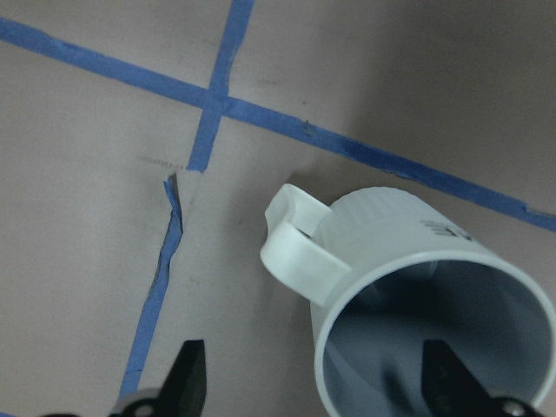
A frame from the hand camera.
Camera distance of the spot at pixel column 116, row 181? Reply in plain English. Around 216 millimetres.
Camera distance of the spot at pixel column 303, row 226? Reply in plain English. Around 211 millimetres.
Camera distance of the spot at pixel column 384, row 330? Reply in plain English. Around 219 millimetres.
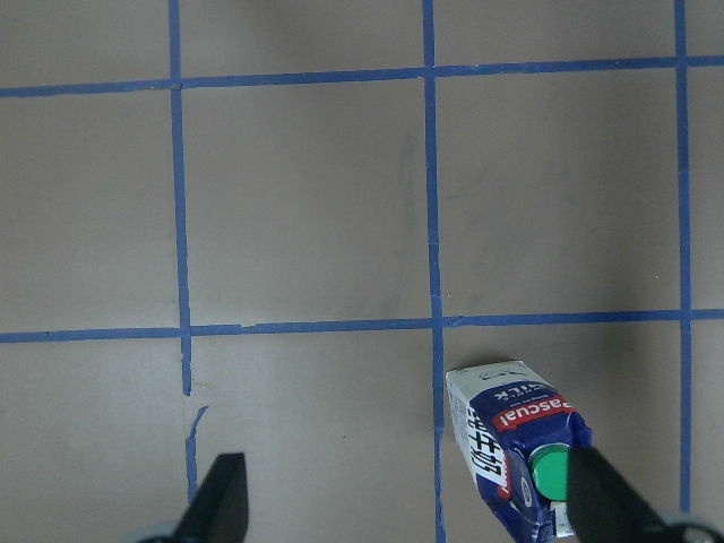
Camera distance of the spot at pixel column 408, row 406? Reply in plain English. Around 514 millimetres.
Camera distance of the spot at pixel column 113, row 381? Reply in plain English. Around 518 millimetres.
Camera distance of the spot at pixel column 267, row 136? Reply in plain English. Around 503 millimetres.
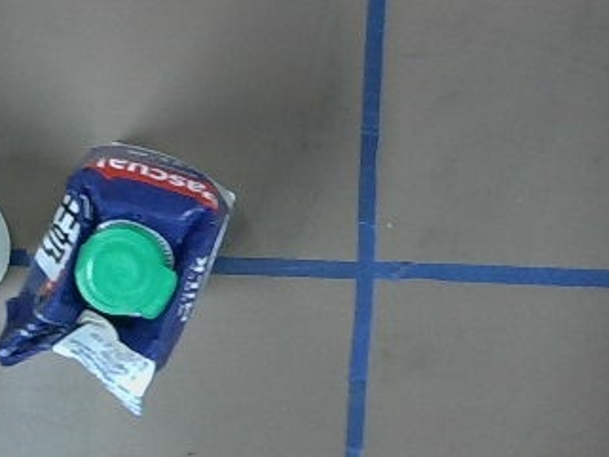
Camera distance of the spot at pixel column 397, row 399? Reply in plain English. Around 517 millimetres.
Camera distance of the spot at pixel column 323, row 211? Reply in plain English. Around 498 millimetres.
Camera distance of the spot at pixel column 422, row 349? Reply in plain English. Around 514 millimetres.
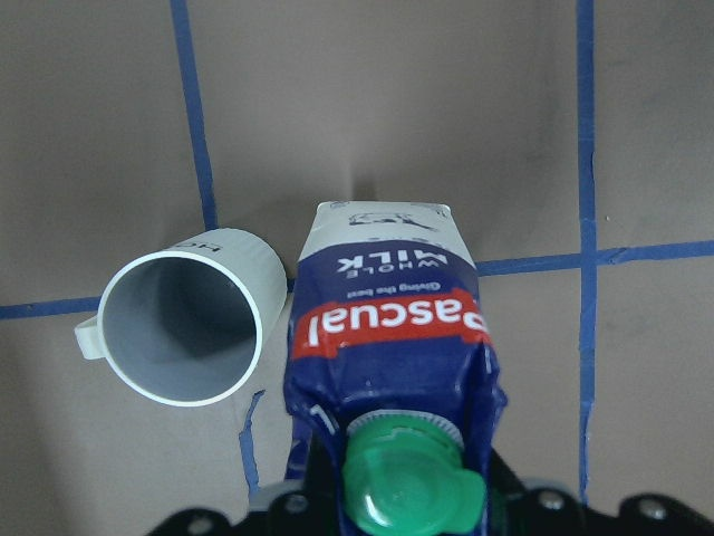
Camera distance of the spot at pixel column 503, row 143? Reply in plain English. Around 325 millimetres.
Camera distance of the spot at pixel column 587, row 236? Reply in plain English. Around 337 millimetres.
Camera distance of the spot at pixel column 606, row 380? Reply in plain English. Around 359 millimetres.
